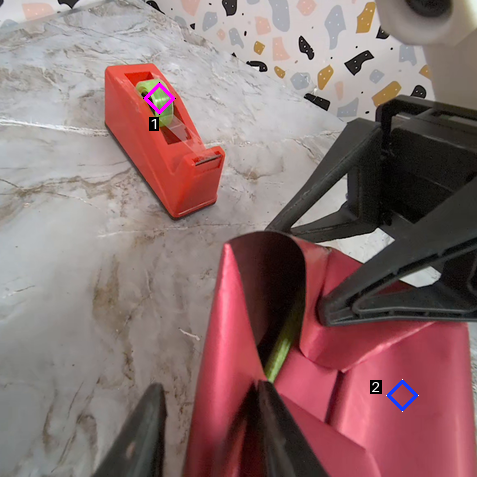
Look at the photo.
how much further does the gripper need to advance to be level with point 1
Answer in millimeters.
The approach-axis offset between the TCP and point 1 is 234 millimetres.
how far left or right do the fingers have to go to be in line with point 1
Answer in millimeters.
The side-to-side move that centers the gripper on point 1 is 47 millimetres left.
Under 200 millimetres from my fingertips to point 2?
yes
